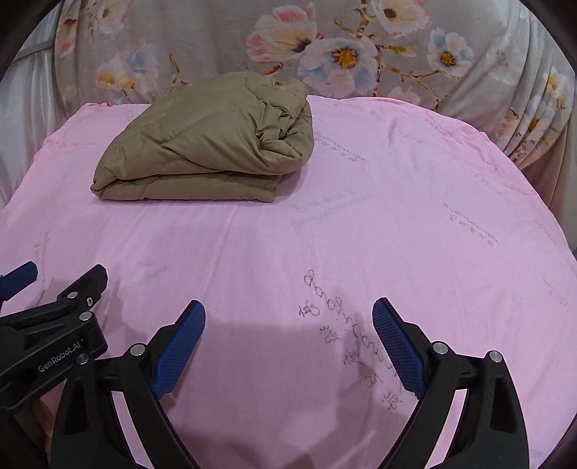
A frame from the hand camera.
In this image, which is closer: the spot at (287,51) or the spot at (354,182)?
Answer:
the spot at (354,182)
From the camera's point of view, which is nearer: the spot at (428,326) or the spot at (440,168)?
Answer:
the spot at (428,326)
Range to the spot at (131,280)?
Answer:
149 mm
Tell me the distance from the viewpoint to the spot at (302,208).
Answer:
217 mm
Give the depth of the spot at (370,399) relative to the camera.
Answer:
107 mm
